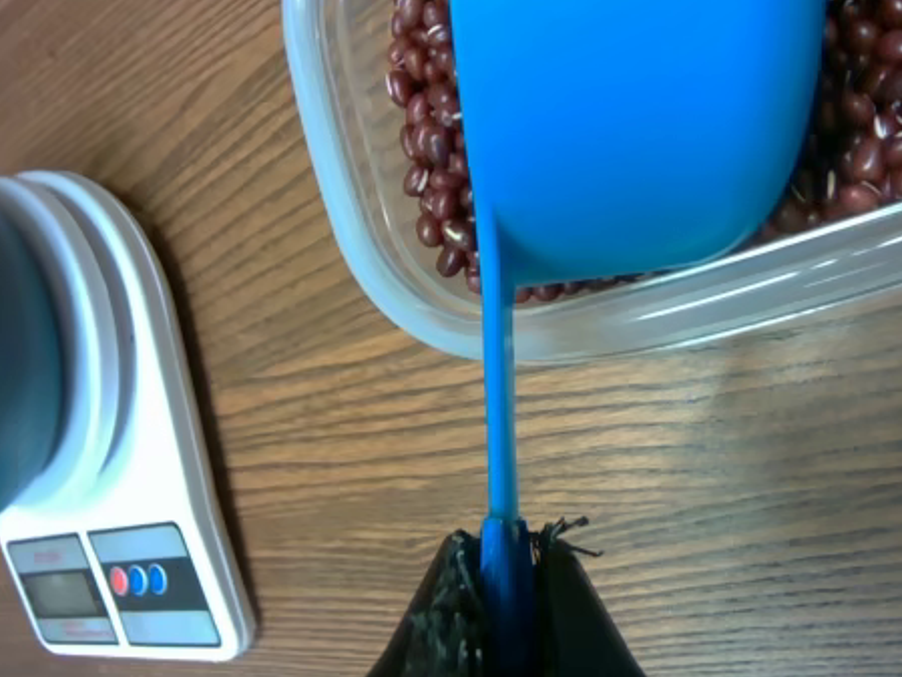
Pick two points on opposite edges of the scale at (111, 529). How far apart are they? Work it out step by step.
Actual span ~ 21.2 cm
Edges: (21, 175), (147, 657)
Span in pixels = sqrt((147 - 21)**2 + (657 - 175)**2) = 498 px
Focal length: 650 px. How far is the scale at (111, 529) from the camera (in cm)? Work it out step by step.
Depth = focal length * actual span / span in pixels = 650 * 21.2 / 498 = 27.7 cm
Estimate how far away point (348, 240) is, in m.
0.135
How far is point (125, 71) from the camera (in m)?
0.280
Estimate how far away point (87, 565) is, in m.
0.292
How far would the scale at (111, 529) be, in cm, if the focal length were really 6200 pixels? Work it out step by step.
Depth = focal length * actual span / span in pixels = 6200 * 21.2 / 498 = 263.9 cm
